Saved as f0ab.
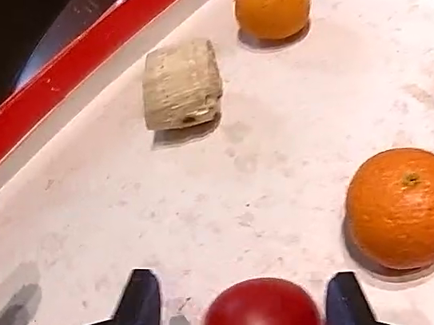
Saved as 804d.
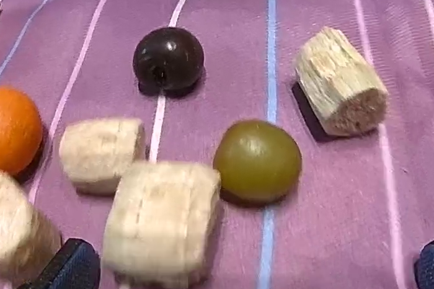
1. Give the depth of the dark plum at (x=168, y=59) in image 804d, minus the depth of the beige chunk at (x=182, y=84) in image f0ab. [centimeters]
-5.1 cm
